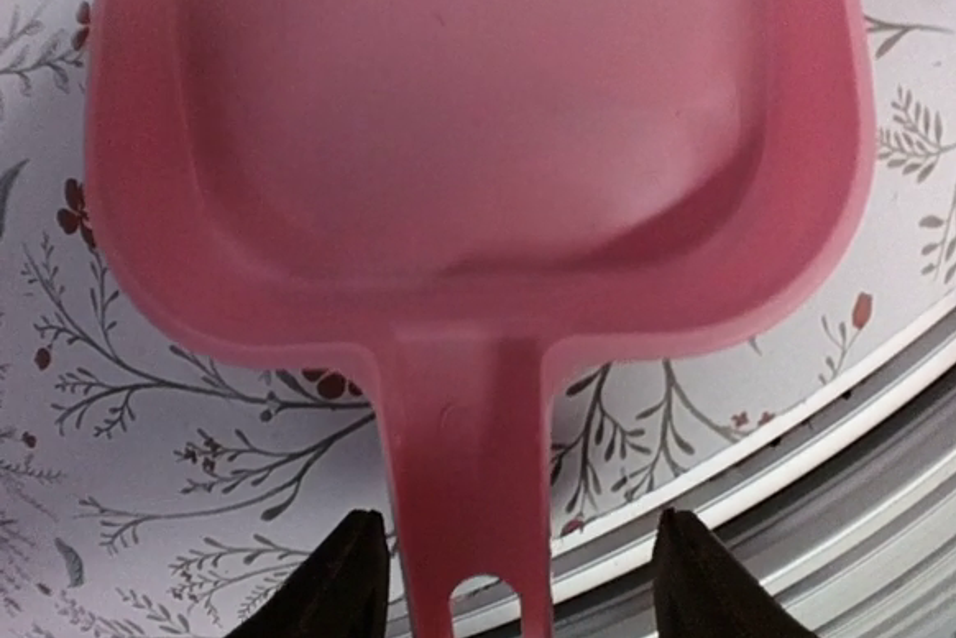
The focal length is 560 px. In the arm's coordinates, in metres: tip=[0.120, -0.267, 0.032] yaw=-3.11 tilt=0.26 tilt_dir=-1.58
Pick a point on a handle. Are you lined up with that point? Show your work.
Handle: pixel (462, 403)
Going straight down, the gripper lands at: (522, 539)
Gap right in the picture ≈ -0.009 m
Gap up in the picture ≈ 0.027 m
Picture right, in the arm's axes = (cos(yaw), sin(yaw)) = (cos(-3.11), sin(-3.11)) = (-1.000, -0.032)
Picture up, in the arm's axes = (-sin(yaw), cos(yaw)) = (0.032, -1.000)
Move = gap right × picture right + gap up × picture up = -0.009 × (-1.000, -0.032) + 0.027 × (0.032, -1.000) = (0.010, -0.027) m
Goal = tip + move = (0.120, -0.267) + (0.010, -0.027) = (0.130, -0.294) m
Distance to move = √(0.010² + (-0.027)²) = 0.029 m
Lined up (within 0.02 m)? 0.029 ≥ 0.02, so no
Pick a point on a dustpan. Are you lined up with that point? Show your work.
Dustpan: pixel (472, 135)
Going straight down, the gripper lands at: (522, 539)
Gap right in the picture ≈ -0.009 m
Gap up in the picture ≈ 0.071 m
Picture right, in the arm's axes = (cos(yaw), sin(yaw)) = (cos(-3.11), sin(-3.11)) = (-1.000, -0.032)
Picture up, in the arm's axes = (-sin(yaw), cos(yaw)) = (0.032, -1.000)
Move = gap right × picture right + gap up × picture up = -0.009 × (-1.000, -0.032) + 0.071 × (0.032, -1.000) = (0.011, -0.071) m
Goal = tip + move = (0.120, -0.267) + (0.011, -0.071) = (0.131, -0.338) m
Distance to move = √(0.011² + (-0.071)²) = 0.072 m
Lined up (within 0.02 m)? 0.072 ≥ 0.02, so no
